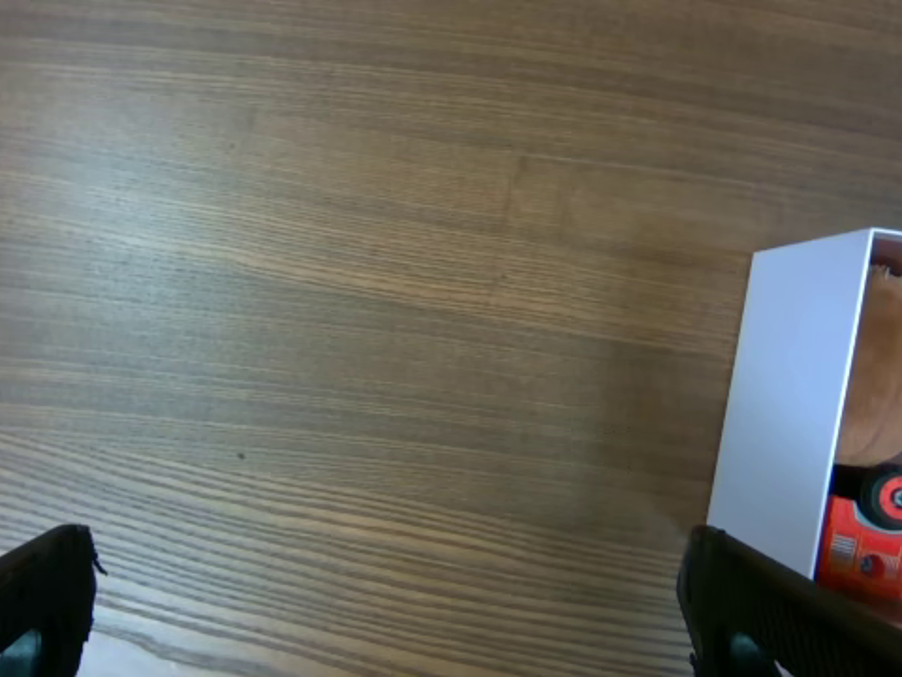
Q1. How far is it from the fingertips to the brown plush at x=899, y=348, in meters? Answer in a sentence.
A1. Measured at the fingertips, my distance to the brown plush at x=899, y=348 is 0.318 m.

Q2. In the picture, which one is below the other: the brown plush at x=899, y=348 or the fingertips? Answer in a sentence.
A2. In the picture, the fingertips are below the brown plush at x=899, y=348.

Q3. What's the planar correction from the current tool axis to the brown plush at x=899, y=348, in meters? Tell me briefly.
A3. You'd move 0.247 m to the right and 0.061 m down.

